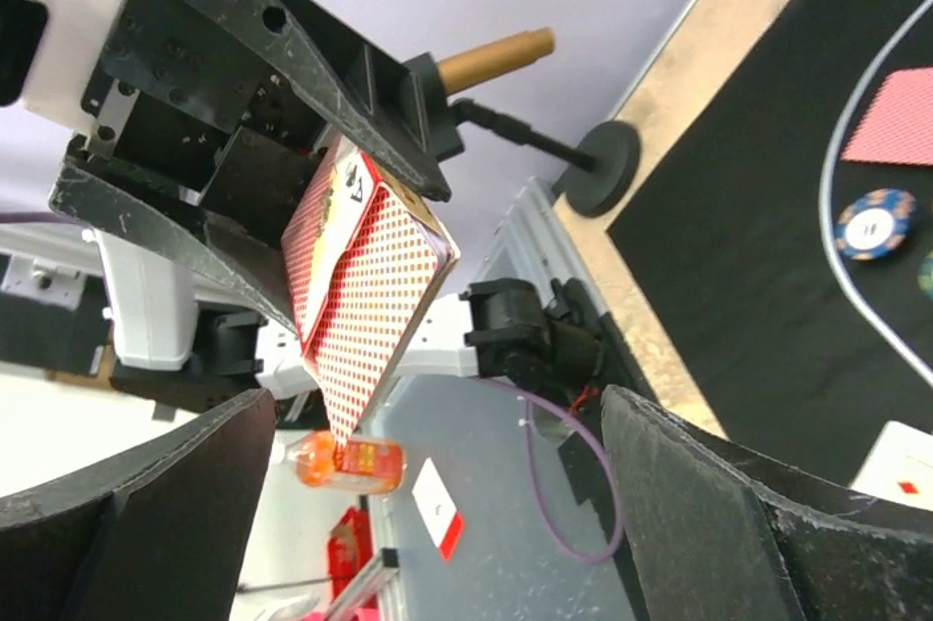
With y measured upward from the image's bottom edge, is the y of the red-backed card at (927, 122) greater than the y of the blue chip at (872, 226)?
=> Yes
Sweeping a ruler's edge top-to-bottom across the picture, which object does it meet first, the blue chip at (872, 226) or the red-backed card at (927, 122)?
=> The red-backed card
Does a rightward nudge carry the blue chip at (872, 226) away from the centre or toward the centre of the image?
=> Away from the centre
When laying out callouts, which side of the blue chip at (872, 226), right or left, is farther from the gripper?
=> Right
